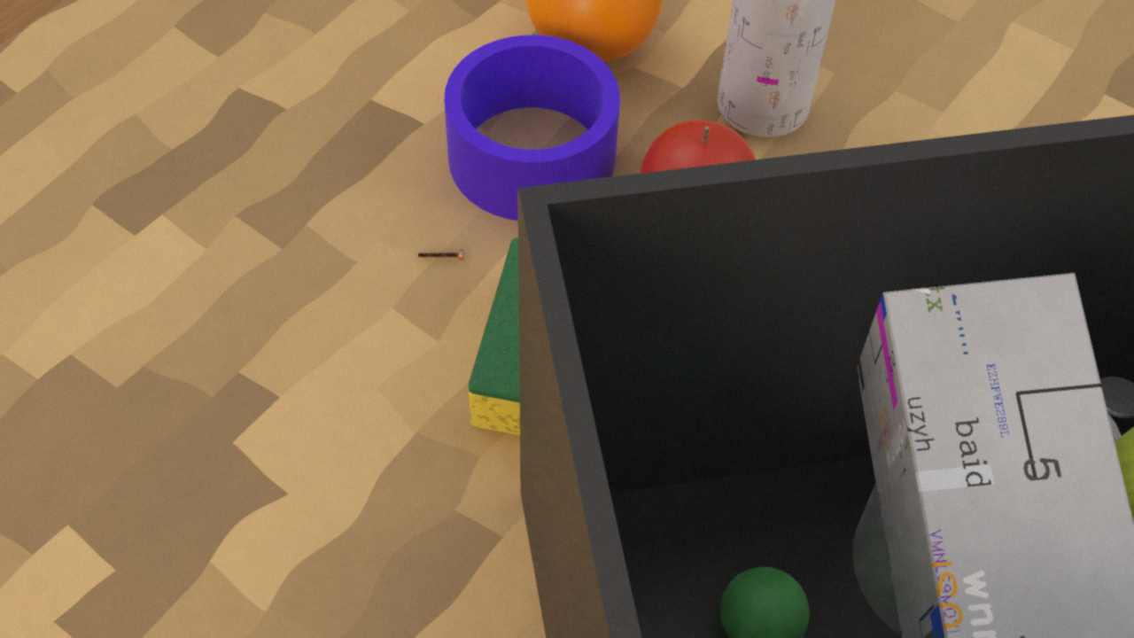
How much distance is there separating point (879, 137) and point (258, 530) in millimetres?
407

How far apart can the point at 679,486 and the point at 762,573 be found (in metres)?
0.076

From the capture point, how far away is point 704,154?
703mm

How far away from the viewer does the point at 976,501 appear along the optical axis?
450 millimetres

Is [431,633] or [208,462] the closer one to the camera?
[431,633]

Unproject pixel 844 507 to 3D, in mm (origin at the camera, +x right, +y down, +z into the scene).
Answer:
(130, 88, 650)

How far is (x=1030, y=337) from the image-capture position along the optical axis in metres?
0.470

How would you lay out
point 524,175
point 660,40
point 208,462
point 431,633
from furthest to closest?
point 660,40 → point 524,175 → point 208,462 → point 431,633

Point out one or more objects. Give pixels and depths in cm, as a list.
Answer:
- bolt (444, 254): 72.9 cm

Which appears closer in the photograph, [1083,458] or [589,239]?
[1083,458]

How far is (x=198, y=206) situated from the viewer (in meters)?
0.750

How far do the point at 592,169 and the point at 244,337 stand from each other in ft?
0.656

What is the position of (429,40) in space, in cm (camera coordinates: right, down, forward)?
(-8.2, -16.6, 82.7)

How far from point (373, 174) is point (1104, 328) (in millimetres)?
386

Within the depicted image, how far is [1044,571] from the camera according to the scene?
441 mm

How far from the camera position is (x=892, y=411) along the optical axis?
48.6 centimetres

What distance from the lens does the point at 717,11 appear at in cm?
84.8

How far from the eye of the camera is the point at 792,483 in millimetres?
656
